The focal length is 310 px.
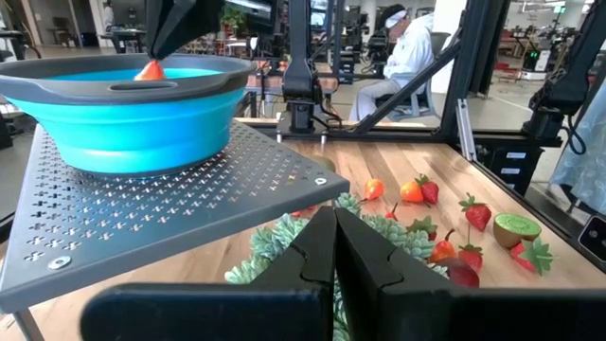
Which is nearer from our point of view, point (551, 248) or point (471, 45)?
point (551, 248)

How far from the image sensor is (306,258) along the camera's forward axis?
0.225 feet

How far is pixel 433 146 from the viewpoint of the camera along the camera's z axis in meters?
0.812

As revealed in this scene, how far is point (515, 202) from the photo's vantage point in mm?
542

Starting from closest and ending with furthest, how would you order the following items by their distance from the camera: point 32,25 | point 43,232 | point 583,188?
point 43,232
point 583,188
point 32,25

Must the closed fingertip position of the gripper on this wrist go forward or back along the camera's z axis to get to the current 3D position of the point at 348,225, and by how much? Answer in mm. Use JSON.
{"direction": "back", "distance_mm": 21}

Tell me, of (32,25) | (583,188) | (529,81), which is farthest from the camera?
(529,81)

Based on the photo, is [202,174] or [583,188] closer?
[202,174]

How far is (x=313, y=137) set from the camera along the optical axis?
818 millimetres

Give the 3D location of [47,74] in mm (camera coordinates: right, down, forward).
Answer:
(-240, -93, 283)

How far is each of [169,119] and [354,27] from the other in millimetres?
3749

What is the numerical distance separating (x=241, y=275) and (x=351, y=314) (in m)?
0.105

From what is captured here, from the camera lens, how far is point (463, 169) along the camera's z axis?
68.0 cm

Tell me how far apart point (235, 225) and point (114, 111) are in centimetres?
10.9

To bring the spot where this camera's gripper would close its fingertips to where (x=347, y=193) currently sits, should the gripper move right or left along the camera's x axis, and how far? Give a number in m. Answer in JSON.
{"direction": "right", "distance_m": 0.024}

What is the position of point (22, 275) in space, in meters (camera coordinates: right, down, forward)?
(-0.145, 0.052, 0.156)

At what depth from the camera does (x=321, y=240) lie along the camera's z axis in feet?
0.257

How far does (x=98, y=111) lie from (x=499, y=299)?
0.749 ft

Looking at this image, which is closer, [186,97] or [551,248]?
[186,97]

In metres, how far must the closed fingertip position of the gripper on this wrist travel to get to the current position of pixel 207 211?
0.134

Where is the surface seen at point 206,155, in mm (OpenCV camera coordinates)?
(-88, -16, 275)

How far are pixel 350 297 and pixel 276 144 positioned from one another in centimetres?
27.5

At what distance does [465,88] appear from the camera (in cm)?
77.2

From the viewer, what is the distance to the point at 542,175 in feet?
10.035

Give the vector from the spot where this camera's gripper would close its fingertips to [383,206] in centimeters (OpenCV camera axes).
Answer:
(12.1, 3.7, 40.4)

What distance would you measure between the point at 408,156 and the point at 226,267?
20.73 inches

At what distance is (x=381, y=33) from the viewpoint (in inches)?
130.00
